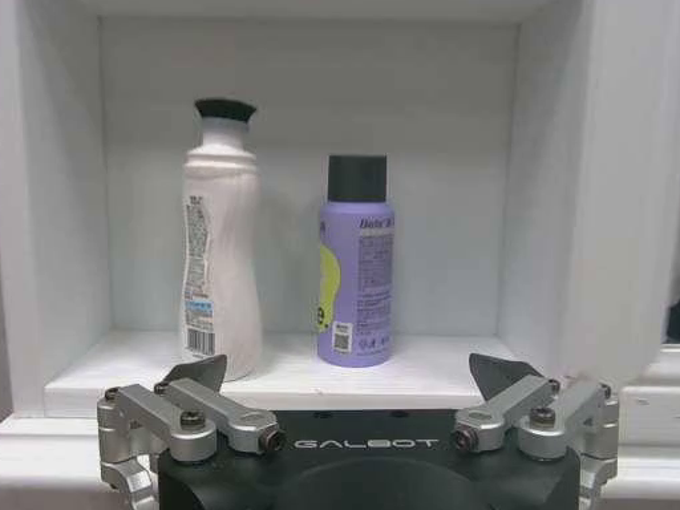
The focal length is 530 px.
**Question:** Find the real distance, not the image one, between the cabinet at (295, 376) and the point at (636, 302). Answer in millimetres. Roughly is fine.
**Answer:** They're about 175 mm apart.

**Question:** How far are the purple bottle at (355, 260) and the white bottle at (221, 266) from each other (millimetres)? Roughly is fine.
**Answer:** 74 mm or so.

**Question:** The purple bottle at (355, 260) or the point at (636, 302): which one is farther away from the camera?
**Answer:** The purple bottle at (355, 260), I'd say.

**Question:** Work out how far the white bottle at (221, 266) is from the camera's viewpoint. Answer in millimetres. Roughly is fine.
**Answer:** Roughly 268 mm.

